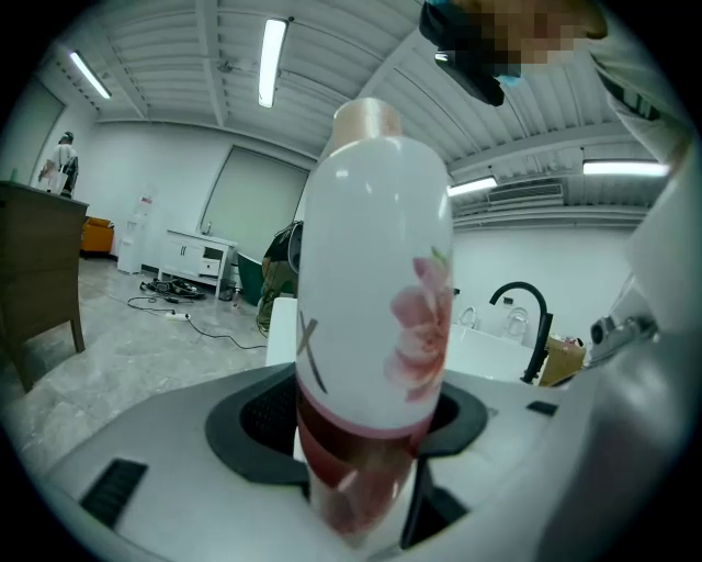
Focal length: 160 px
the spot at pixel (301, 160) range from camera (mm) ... 2802
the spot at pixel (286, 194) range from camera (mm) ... 2899
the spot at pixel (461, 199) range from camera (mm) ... 3020
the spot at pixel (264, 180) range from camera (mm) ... 2670
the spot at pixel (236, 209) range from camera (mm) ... 2537
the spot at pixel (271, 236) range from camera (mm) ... 2898
